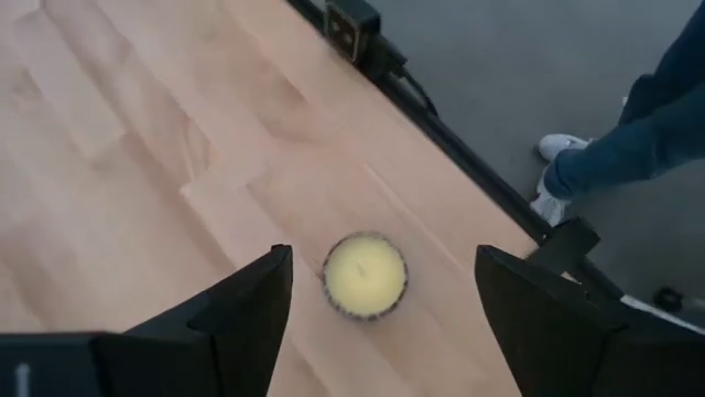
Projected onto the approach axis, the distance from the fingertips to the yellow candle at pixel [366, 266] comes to 125 mm.
